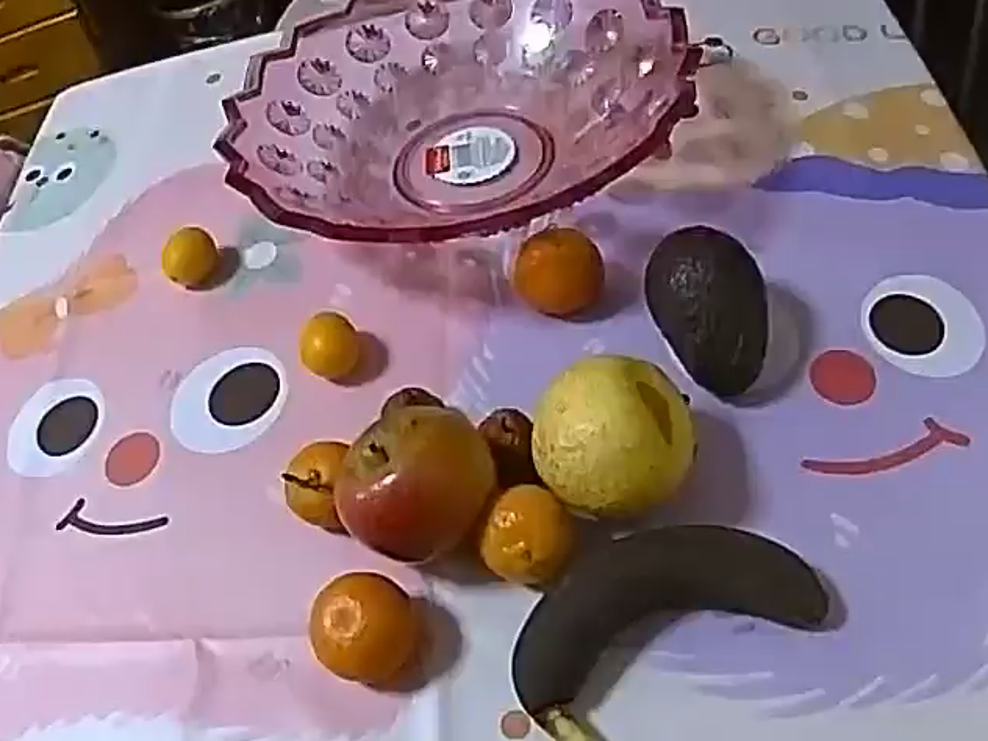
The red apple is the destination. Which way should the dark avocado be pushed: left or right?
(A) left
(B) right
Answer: A
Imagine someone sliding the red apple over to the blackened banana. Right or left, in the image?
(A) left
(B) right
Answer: B
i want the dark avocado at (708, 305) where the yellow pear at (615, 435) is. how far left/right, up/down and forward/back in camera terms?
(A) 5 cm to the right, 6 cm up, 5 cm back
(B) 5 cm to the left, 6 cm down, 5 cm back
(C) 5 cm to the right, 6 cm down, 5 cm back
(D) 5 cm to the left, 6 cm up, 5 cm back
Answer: B
